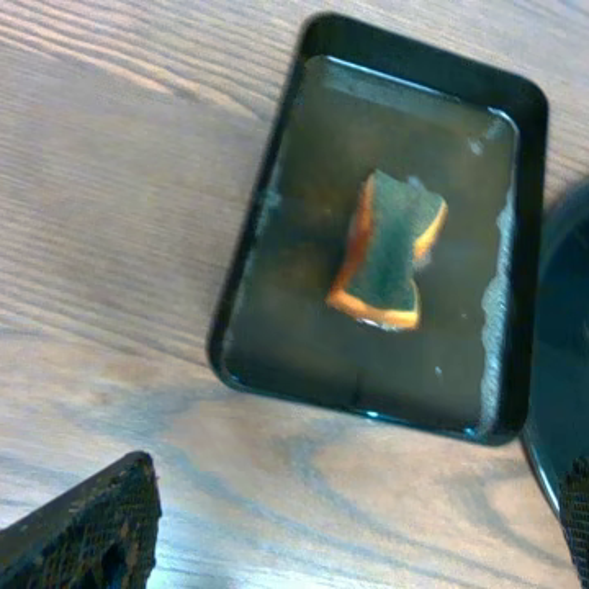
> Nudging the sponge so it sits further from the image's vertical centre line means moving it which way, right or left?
right
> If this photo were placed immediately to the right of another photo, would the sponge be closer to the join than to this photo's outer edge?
no
